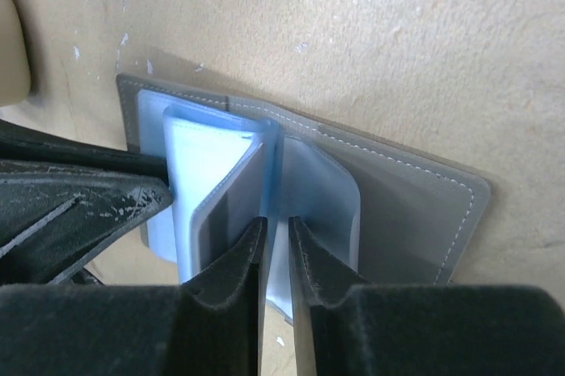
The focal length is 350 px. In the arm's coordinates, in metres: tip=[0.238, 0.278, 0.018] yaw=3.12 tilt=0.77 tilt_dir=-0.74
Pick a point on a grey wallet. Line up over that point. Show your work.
Grey wallet: at (421, 199)
Going straight down, the gripper lands at: (281, 220)
Error right in the image ≈ 0.054 m
Error up in the image ≈ 0.023 m
Image right, in the arm's axes = (cos(yaw), sin(yaw)) = (cos(3.12), sin(3.12)) = (-1.000, 0.022)
Image up, in the arm's axes = (-sin(yaw), cos(yaw)) = (-0.022, -1.000)
Move = error right × image right + error up × image up = 0.054 × (-1.000, 0.022) + 0.023 × (-0.022, -1.000) = (-0.055, -0.022) m
New position = tip + move = (0.238, 0.278) + (-0.055, -0.022) = (0.183, 0.256) m
Distance to move = √((-0.055)² + (-0.022)²) = 0.059 m
Lined up already (within 0.02 m)? 0.059 ≥ 0.02, so no
